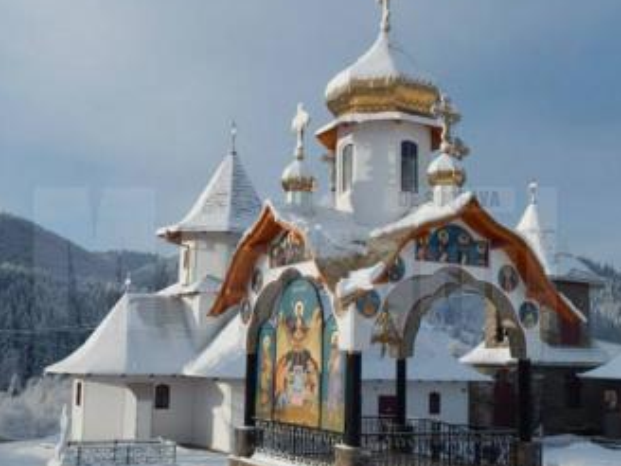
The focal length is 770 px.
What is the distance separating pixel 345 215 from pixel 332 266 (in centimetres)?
282

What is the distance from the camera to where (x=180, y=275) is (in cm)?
2921

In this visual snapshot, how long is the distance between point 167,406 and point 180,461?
4144 mm

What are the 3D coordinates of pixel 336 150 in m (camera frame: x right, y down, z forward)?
(0.59, -1.91, 18.12)

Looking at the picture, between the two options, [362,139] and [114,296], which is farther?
[114,296]

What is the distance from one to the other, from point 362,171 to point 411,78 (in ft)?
7.41

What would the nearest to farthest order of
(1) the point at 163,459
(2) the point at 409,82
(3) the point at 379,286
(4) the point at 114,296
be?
(3) the point at 379,286, (2) the point at 409,82, (1) the point at 163,459, (4) the point at 114,296

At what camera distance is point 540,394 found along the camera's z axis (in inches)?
1196

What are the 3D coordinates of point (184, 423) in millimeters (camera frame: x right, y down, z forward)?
(-4155, 6274, 25294)

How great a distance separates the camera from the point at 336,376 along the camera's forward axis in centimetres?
1496

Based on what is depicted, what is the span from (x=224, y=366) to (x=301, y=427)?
27.1ft

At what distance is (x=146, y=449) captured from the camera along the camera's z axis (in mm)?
21401

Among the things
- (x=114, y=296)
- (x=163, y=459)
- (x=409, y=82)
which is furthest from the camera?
(x=114, y=296)

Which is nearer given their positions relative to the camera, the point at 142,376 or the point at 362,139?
the point at 362,139

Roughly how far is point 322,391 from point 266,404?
261 cm

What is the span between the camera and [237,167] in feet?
101

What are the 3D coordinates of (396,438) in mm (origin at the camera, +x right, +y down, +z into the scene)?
(1786, 4262, 15975)

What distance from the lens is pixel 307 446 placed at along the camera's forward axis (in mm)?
15233

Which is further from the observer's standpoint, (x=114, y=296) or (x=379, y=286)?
(x=114, y=296)

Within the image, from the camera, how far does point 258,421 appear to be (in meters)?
17.2

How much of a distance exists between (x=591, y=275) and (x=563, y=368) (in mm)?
4224

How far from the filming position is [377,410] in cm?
2480

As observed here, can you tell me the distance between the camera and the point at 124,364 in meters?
24.4
